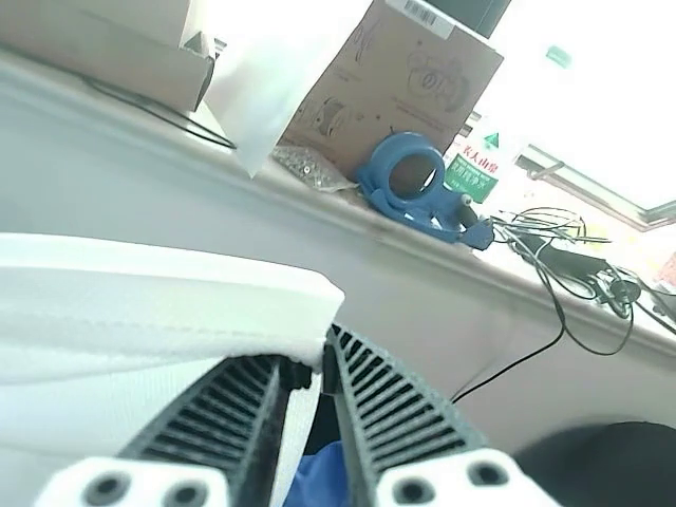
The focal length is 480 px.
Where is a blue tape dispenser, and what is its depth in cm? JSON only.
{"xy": [439, 211], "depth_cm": 61.4}
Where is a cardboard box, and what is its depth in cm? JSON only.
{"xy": [414, 71], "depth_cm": 52.0}
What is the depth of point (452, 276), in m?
0.588
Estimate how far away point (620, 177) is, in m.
1.128
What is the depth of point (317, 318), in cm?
12.5
